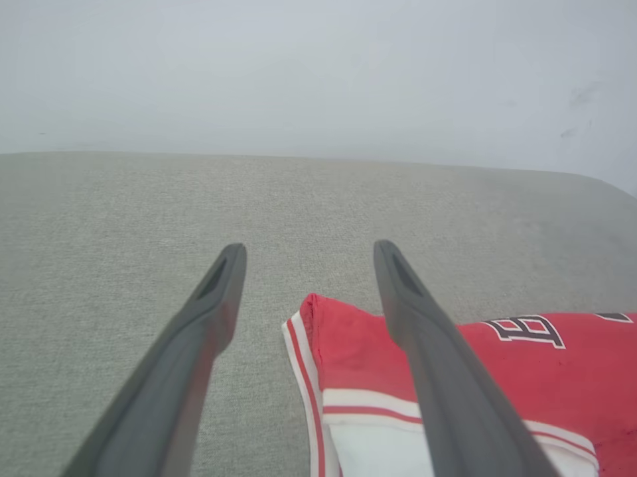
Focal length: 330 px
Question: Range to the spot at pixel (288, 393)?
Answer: 20.6 cm

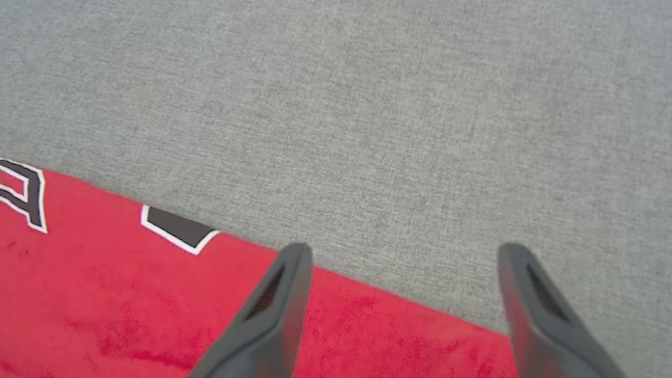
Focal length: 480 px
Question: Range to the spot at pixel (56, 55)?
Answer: 30.5 cm

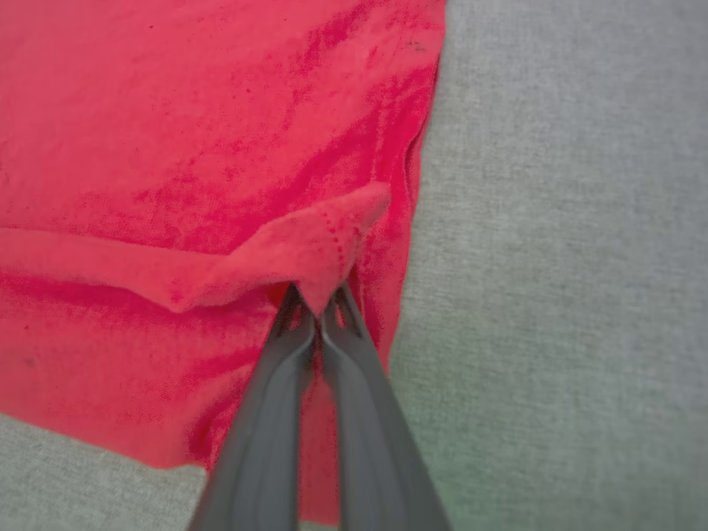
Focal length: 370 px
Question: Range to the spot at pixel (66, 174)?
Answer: 14.1 cm

